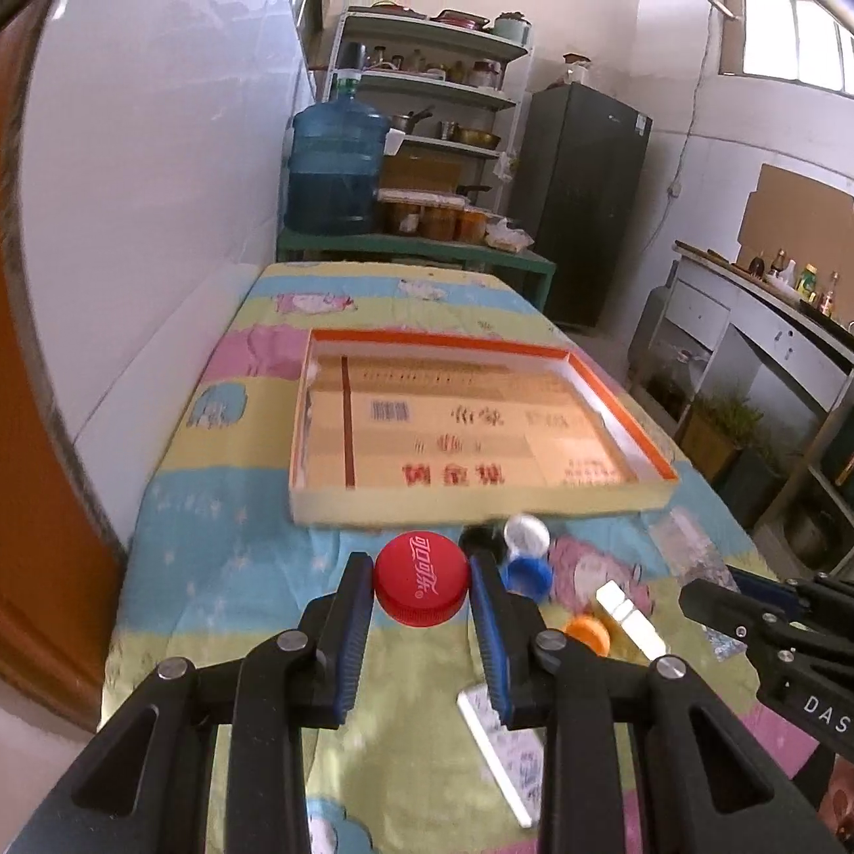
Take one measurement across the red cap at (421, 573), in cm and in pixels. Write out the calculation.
Real span ≈ 3.0 cm
Edges: (421, 531), (421, 627)
Span in the image = 627 − 531 = 96 px
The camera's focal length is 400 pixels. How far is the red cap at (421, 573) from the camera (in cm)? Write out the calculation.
Depth = focal length × real span / span in the image = 400 × 3.0 / 96 = 12.5 cm
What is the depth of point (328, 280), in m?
0.632
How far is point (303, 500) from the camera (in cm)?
22.0
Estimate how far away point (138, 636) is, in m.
0.158
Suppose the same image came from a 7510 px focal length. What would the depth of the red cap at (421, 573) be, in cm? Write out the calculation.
Depth = focal length × real span / span in the image = 7510 × 3.0 / 96 = 234.7 cm
